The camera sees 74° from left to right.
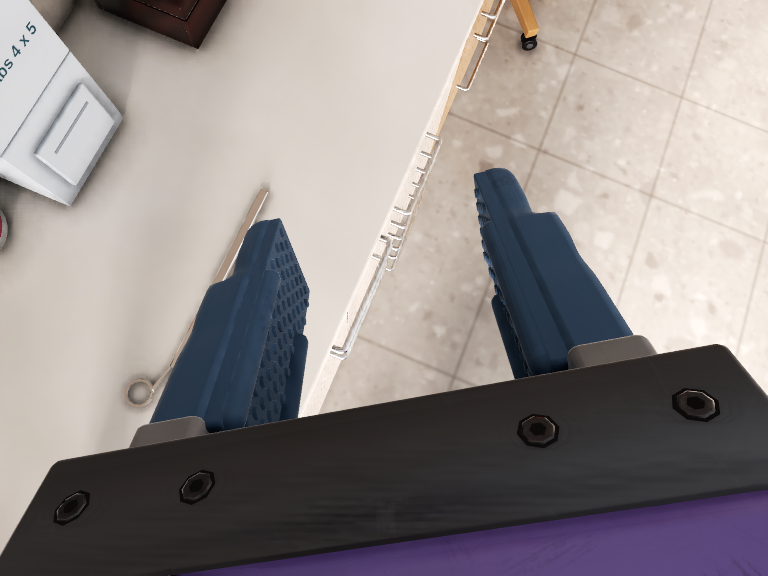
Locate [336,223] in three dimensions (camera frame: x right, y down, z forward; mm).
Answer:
(-61, -83, 651)

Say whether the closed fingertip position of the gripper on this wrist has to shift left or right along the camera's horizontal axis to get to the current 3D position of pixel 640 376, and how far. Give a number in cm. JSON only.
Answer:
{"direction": "right", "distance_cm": 3.1}

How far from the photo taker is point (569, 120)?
171.9 cm

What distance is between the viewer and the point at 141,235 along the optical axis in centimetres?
63.2

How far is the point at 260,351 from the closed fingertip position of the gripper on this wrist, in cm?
6.2

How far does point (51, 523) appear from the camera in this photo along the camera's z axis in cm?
6.6

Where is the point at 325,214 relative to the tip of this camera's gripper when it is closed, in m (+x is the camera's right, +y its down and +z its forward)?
(-0.076, -0.079, 0.500)

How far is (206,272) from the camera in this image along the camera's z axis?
0.627m

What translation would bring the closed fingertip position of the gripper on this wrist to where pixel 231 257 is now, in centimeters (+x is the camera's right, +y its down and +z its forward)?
(-18.9, -2.2, 47.4)

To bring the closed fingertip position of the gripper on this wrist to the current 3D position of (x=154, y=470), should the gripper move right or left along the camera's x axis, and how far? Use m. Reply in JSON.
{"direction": "left", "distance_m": 0.032}

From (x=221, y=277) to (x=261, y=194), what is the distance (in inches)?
4.62

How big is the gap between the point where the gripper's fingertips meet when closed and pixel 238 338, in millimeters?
62

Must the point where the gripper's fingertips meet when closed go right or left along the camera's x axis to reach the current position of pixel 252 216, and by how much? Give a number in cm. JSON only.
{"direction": "left", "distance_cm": 16.6}

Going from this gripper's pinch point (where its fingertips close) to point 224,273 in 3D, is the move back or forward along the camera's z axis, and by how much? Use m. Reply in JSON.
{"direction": "forward", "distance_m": 0.470}

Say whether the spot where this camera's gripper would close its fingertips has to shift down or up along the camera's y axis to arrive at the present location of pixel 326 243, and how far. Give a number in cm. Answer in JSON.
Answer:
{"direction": "up", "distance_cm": 4.1}

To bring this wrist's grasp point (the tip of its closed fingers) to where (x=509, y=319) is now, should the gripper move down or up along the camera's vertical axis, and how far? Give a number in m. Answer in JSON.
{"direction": "down", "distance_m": 0.023}

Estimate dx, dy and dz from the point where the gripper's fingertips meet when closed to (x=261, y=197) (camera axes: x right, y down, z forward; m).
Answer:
(-0.156, -0.100, 0.493)

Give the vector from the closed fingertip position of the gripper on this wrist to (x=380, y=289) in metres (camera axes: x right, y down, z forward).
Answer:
(-0.011, 0.020, 1.401)
